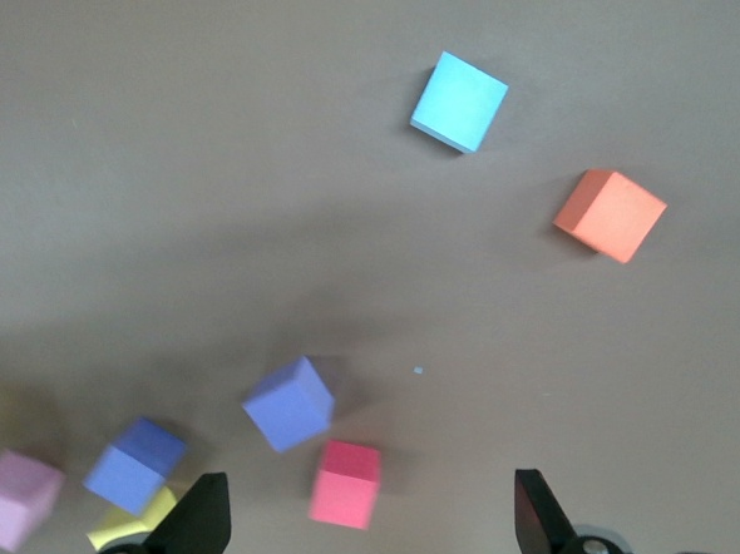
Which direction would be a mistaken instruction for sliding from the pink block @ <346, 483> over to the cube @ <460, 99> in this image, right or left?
Left
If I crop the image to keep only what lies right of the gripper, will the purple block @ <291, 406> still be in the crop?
No
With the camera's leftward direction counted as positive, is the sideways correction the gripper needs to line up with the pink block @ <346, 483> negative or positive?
Positive
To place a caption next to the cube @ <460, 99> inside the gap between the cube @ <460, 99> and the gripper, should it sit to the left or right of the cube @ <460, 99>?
Left
